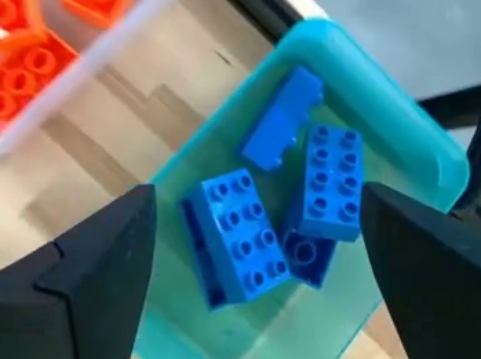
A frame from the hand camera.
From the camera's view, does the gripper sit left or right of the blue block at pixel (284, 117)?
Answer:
left
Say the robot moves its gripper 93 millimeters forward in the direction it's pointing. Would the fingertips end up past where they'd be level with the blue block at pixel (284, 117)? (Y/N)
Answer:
N
